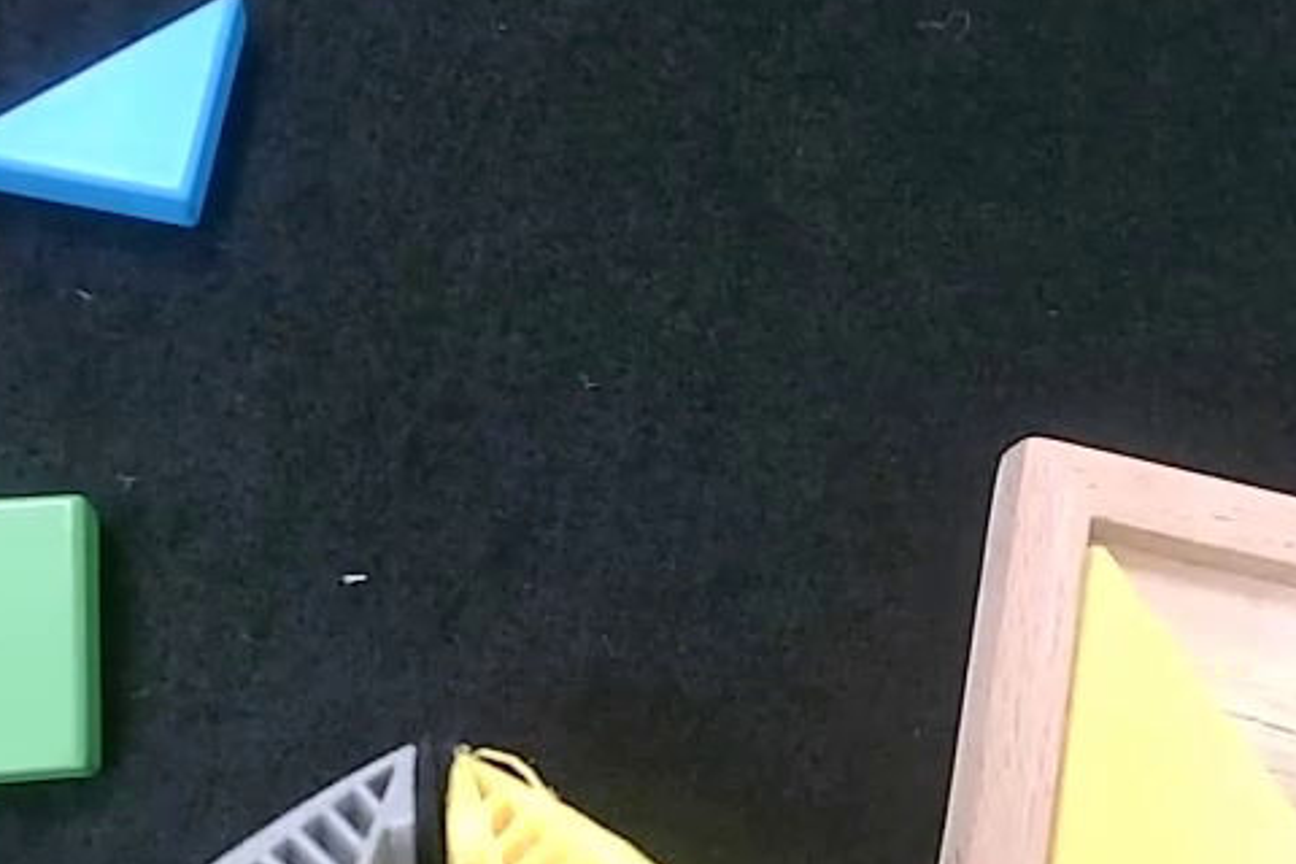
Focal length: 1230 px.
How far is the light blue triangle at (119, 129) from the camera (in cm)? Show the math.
True size ≈ 2.5 cm
Endpoints: (86, 69), (172, 225)
Size in pixels = sqrt((172 - 86)^2 + (225 - 69)^2) = 178 px
Distance from the camera = focal length * true size / size in pixels = 1230 * 2.5 / 178 = 17.3 cm
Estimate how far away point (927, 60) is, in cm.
18.8
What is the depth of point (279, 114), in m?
0.180
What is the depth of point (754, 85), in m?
0.186
